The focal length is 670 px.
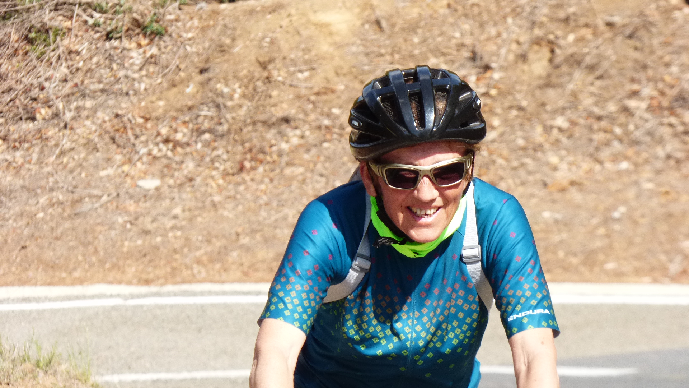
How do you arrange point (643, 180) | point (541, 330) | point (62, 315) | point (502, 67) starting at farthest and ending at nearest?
point (502, 67) > point (643, 180) > point (62, 315) > point (541, 330)

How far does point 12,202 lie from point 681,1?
36.0ft

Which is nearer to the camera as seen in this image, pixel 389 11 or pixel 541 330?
pixel 541 330

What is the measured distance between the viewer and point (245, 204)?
9.55 metres

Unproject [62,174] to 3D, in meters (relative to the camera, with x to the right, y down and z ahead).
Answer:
(-4.51, -0.32, 10.70)

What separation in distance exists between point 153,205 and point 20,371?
19.2ft

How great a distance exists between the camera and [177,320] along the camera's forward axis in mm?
6559

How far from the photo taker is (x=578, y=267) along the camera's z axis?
7.41m

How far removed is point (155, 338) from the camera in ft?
20.3

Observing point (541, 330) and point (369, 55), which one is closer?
point (541, 330)

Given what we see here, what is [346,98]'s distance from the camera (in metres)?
10.8

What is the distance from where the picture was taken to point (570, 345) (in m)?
5.89

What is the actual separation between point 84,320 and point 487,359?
3.92 metres

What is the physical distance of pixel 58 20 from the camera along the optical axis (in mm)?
12742

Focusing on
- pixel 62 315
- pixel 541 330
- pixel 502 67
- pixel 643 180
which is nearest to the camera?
pixel 541 330

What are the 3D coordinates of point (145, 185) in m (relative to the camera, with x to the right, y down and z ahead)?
(-3.04, -0.12, 10.20)

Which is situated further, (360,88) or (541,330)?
(360,88)

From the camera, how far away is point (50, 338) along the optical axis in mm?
6164

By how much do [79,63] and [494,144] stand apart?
7691 millimetres

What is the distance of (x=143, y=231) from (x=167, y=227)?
317mm

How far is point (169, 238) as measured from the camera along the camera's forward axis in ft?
29.1

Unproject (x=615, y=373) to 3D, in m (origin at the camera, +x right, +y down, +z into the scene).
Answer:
(2.18, 1.44, 5.36)

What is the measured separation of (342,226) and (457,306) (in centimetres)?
54
